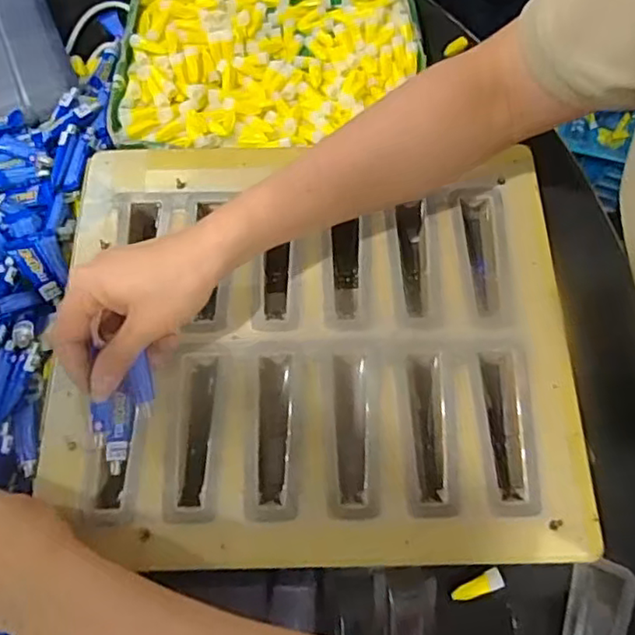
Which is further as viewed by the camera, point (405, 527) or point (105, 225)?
point (105, 225)

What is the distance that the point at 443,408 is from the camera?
40.5 centimetres

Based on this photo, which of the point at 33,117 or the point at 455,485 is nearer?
the point at 455,485

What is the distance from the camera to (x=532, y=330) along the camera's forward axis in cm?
41.1

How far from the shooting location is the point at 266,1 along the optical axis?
0.543 meters

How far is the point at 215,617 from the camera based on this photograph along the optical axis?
0.299 m

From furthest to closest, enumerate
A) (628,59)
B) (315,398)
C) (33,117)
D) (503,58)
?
1. (33,117)
2. (315,398)
3. (503,58)
4. (628,59)

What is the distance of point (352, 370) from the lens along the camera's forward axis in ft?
1.345

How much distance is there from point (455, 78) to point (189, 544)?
326mm

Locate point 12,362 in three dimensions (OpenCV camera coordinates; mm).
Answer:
(-205, 29, 417)

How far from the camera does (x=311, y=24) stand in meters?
0.540

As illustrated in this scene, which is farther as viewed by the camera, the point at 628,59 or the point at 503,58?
the point at 503,58

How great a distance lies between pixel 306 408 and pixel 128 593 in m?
0.146

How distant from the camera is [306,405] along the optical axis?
40.0 centimetres

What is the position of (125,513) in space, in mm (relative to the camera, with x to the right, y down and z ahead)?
(-116, 118, 382)

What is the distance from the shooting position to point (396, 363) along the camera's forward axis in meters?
0.413

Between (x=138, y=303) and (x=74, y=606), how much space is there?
5.98 inches

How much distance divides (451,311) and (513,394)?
0.067 meters

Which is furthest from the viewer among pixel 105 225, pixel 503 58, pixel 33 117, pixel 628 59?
pixel 33 117

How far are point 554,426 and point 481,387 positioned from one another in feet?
0.168

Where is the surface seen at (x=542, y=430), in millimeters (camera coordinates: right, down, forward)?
(146, 72, 395)

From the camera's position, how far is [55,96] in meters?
0.495

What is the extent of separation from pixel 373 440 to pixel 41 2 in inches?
19.19
